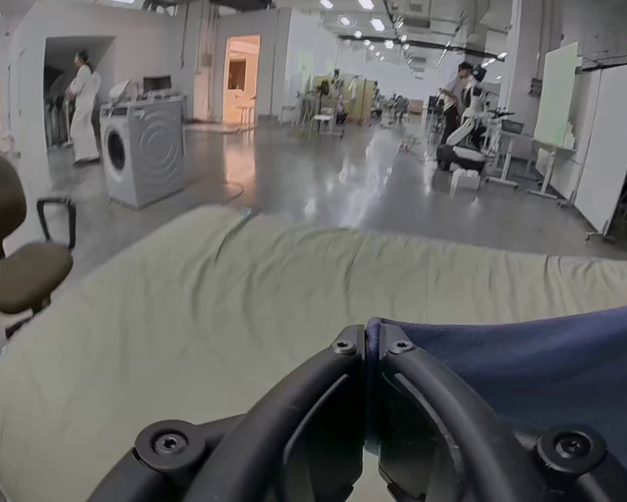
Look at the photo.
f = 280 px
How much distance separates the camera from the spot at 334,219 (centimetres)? 223.0
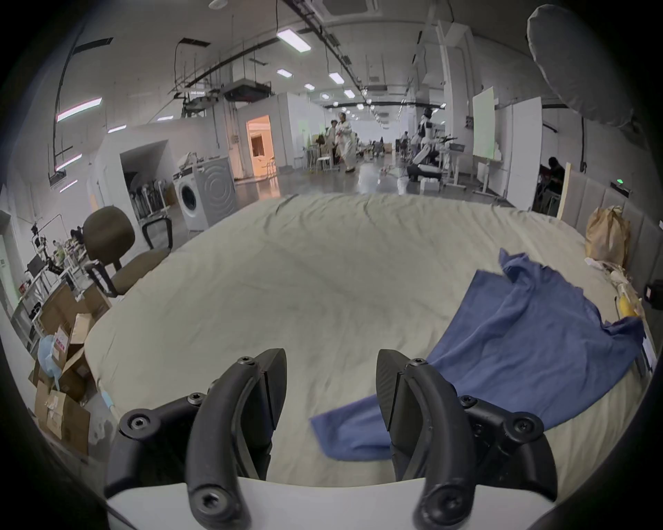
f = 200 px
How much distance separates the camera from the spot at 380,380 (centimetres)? 10.3
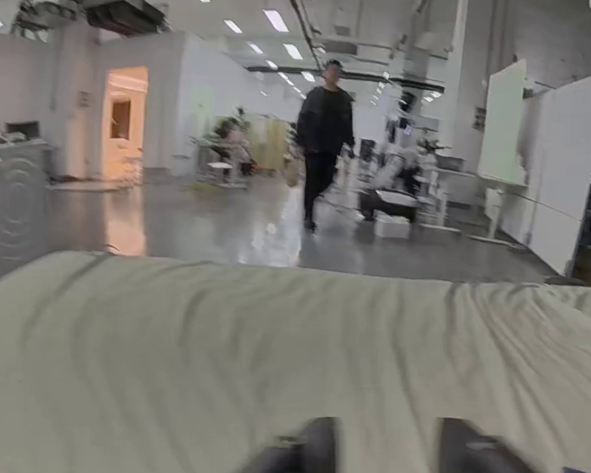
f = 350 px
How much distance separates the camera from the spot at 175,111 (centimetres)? 635.7
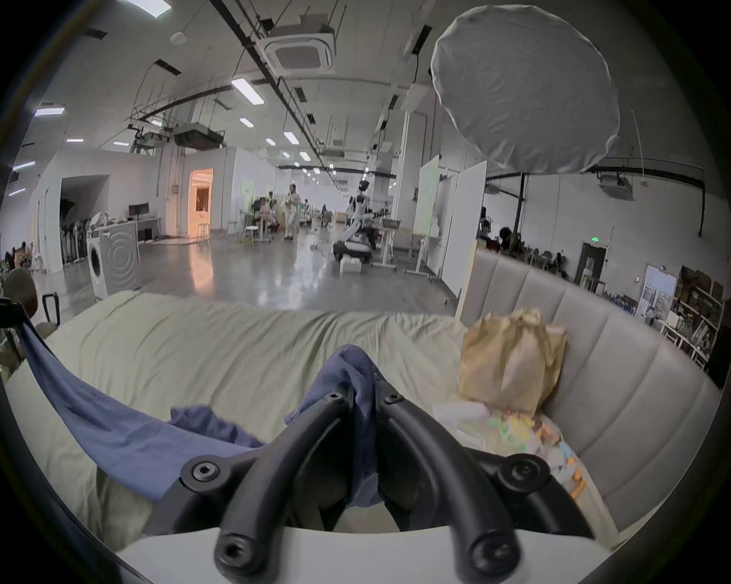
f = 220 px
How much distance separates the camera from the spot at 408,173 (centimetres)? 498.7
